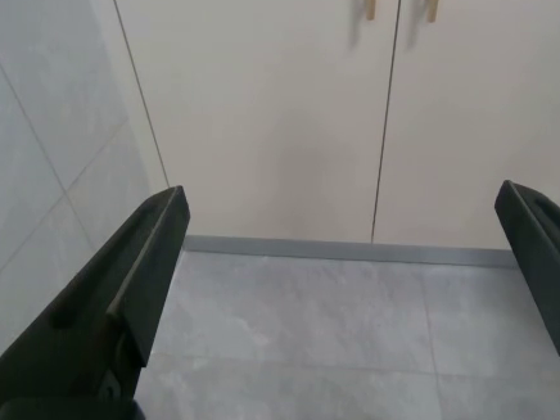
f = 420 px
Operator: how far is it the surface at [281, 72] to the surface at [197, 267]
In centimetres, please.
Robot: 55.1 cm
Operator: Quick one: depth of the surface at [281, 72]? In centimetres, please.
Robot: 67.0 cm
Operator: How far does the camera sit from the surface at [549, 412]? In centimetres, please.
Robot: 73.7 cm
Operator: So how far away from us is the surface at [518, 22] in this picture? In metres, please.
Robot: 0.571 m
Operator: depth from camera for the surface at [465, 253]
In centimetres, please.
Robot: 96.5 cm
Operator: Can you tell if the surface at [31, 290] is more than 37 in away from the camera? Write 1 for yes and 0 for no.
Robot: 0
